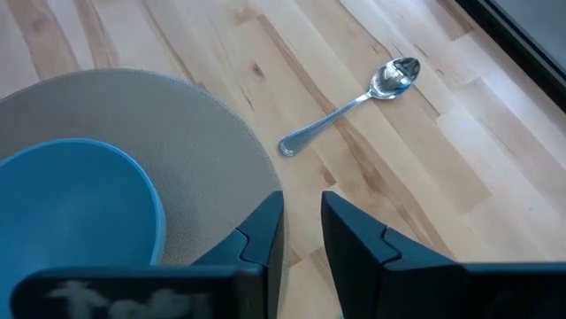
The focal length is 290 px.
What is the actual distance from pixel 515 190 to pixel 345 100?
0.199 metres

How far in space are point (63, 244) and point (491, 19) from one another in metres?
0.525

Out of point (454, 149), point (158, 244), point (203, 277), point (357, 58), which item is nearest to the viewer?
point (203, 277)

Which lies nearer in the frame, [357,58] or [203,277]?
[203,277]

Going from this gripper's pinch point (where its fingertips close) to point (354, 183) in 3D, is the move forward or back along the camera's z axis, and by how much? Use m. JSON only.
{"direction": "forward", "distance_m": 0.185}

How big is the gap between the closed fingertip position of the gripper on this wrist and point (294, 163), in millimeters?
190

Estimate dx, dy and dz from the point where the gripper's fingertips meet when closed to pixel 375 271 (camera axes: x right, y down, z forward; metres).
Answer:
(0.010, 0.007, -0.045)

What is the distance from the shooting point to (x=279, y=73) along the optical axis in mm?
331

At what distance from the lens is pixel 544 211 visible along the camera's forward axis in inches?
11.42

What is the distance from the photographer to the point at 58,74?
322mm

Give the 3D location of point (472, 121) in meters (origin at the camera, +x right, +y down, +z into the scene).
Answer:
(0.213, -0.041, 0.319)

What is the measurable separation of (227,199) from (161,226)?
8.3 centimetres

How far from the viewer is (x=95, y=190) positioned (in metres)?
0.258

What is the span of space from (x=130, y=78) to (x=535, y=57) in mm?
466

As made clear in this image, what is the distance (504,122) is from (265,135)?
0.878ft

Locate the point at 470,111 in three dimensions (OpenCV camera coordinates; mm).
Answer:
(213, -53, 324)

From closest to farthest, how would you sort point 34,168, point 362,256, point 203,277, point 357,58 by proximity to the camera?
point 203,277, point 362,256, point 34,168, point 357,58

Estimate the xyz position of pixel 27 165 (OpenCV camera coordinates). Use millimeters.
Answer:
(-199, 6, 223)

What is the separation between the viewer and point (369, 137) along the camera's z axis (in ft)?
1.016

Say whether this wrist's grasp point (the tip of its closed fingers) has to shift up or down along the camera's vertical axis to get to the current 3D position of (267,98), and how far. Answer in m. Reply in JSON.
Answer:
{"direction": "up", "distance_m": 0.084}

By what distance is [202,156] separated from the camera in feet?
0.975

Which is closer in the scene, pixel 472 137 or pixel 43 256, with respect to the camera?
pixel 43 256

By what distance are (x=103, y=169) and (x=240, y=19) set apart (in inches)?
9.18

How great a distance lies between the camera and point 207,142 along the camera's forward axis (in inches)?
11.90

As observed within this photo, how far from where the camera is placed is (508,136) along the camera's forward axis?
0.315m

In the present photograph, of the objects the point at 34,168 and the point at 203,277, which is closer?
the point at 203,277

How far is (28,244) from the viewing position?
0.241m
